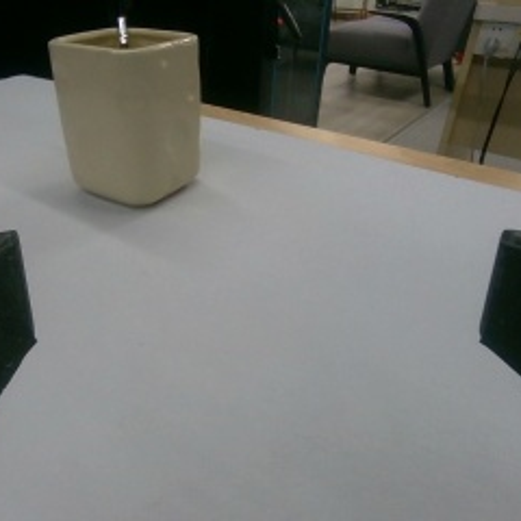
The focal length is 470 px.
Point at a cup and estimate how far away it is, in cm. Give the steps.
Location: (129, 90)
Opposite edges: (123, 48), (123, 202)
Span in pixels = 202 - 48 = 154 px
Physical span: about 10.3 cm
Distance = focal length * physical span / span in pixels = 470 * 10.3 / 154 = 31.4 cm
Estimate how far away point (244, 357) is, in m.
0.223
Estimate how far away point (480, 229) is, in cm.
32.5
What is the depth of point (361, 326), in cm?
24.1
